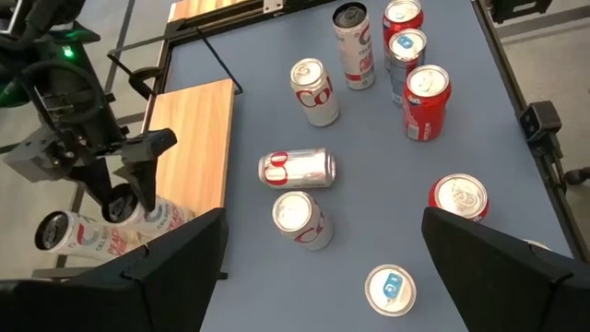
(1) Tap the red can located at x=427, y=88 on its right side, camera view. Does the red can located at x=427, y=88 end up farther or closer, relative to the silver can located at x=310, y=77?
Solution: closer
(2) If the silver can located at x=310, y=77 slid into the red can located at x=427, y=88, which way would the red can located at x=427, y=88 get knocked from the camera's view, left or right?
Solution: right
